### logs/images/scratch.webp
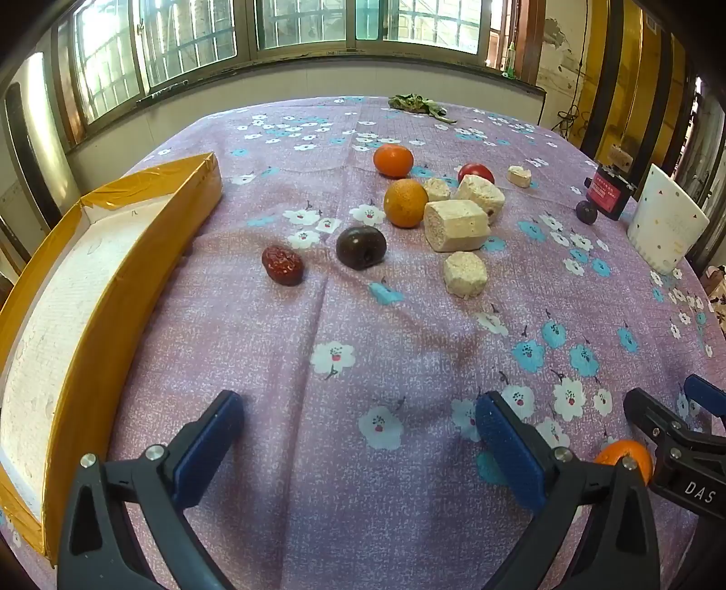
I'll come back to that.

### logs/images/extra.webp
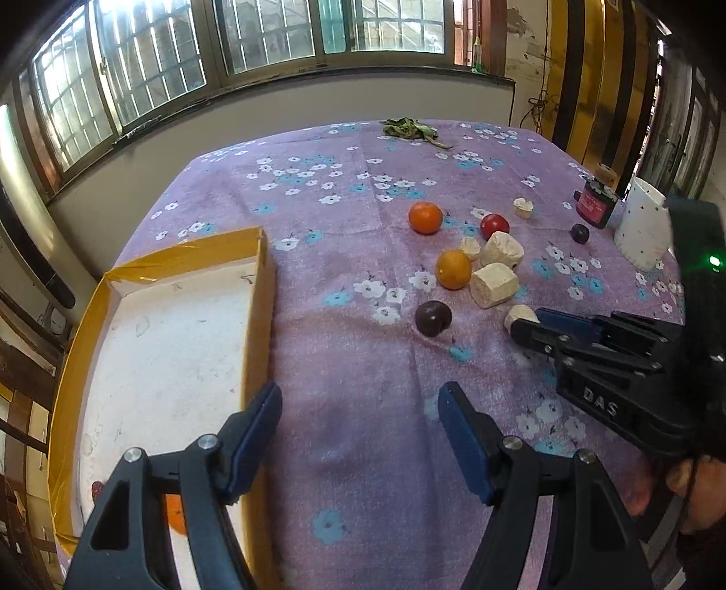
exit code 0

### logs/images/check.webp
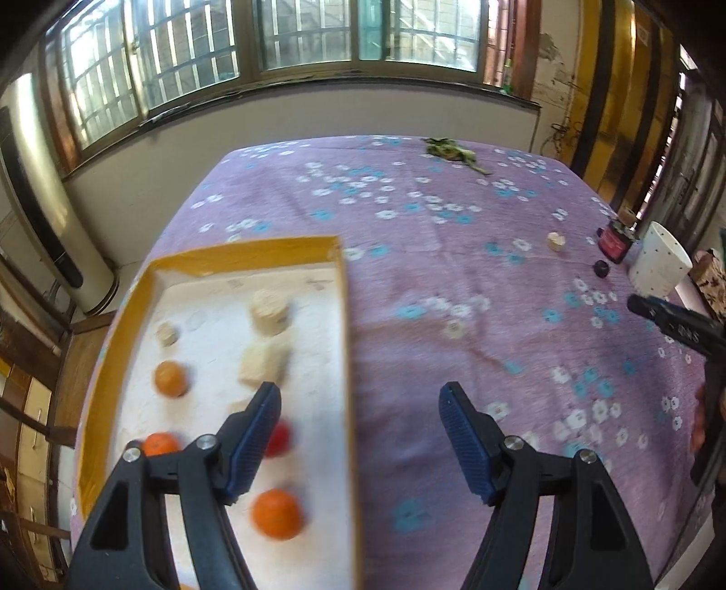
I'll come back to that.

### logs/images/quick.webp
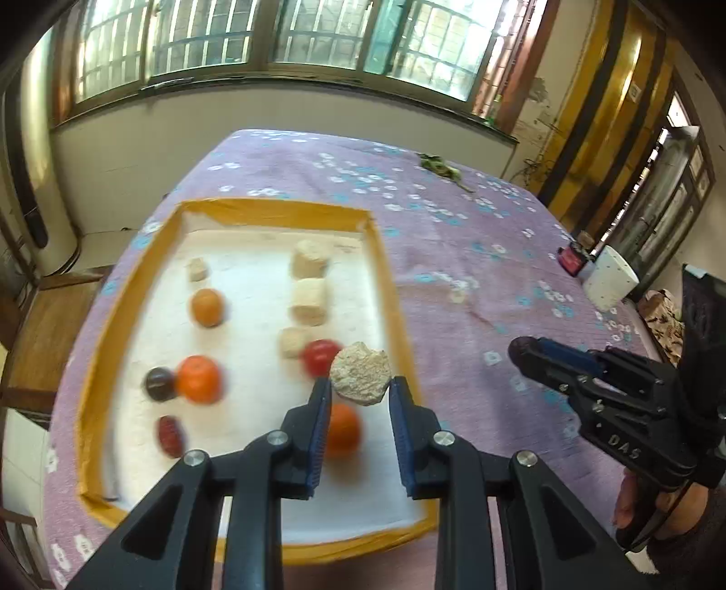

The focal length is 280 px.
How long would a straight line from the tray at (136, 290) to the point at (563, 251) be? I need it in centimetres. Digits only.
69.0
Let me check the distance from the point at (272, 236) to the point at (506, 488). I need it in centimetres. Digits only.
31.6
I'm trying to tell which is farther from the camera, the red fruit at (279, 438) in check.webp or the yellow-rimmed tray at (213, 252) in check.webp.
yellow-rimmed tray
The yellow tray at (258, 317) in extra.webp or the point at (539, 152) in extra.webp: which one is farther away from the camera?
point at (539, 152) in extra.webp
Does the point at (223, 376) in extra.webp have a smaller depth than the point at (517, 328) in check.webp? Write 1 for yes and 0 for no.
1
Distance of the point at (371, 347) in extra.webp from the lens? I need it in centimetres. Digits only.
20.4
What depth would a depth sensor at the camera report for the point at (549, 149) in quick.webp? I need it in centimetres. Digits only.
114.1
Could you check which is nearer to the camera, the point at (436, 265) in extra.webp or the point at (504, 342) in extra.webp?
point at (504, 342) in extra.webp
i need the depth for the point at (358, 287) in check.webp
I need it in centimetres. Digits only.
27.6
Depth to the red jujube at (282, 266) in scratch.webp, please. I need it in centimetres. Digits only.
14.5
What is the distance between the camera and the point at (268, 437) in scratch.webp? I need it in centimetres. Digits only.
10.2
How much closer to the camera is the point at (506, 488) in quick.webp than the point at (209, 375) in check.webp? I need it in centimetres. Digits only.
15.4
